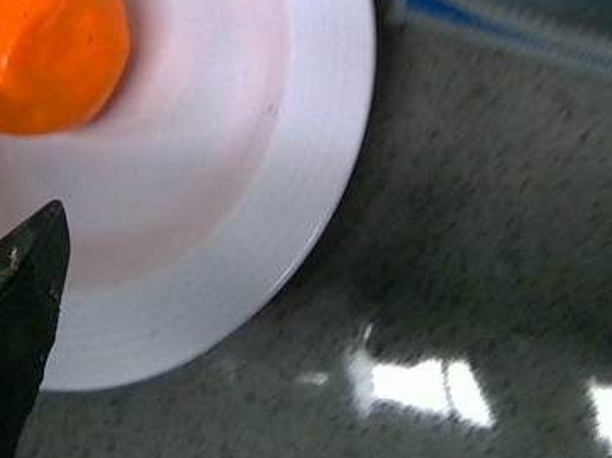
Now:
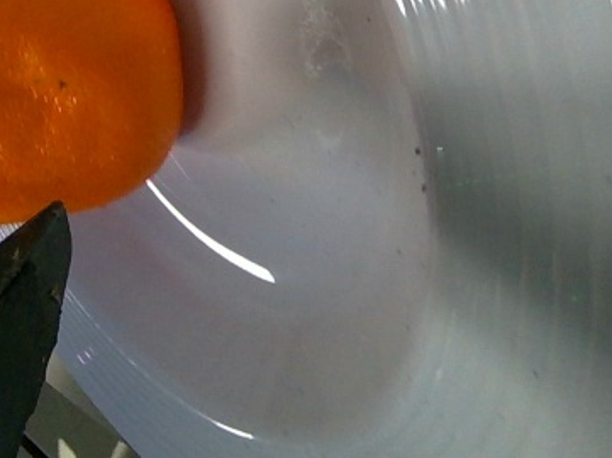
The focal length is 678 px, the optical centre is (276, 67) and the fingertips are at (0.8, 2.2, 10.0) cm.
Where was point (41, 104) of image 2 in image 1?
[75, 42]
